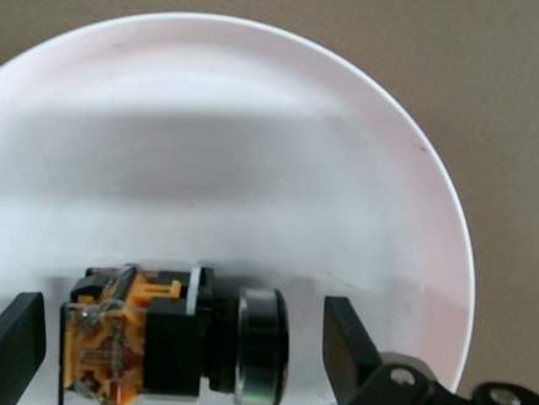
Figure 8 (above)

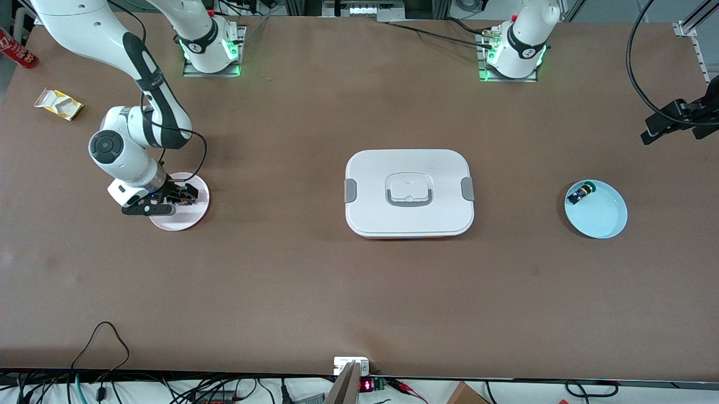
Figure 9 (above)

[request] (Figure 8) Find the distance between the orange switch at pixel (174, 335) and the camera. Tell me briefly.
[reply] About 0.136 meters.
